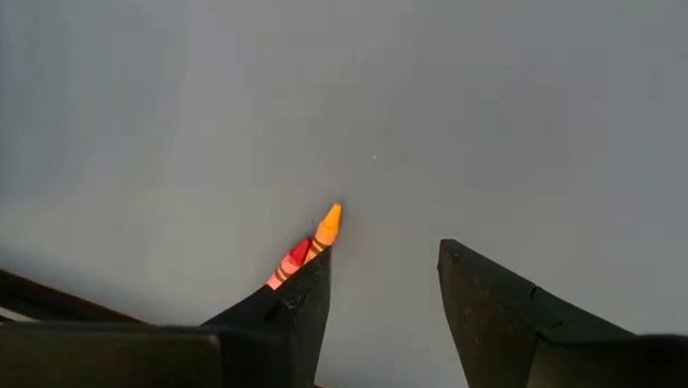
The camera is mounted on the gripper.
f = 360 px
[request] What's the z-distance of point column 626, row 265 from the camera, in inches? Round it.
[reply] About 5 inches
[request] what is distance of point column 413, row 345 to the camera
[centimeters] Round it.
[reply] About 16 centimeters
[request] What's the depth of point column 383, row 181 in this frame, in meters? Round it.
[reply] About 0.13 meters
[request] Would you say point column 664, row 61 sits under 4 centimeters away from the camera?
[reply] No
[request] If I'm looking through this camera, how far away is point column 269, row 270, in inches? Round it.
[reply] About 6 inches
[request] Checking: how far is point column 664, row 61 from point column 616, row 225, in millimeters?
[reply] About 54 millimeters
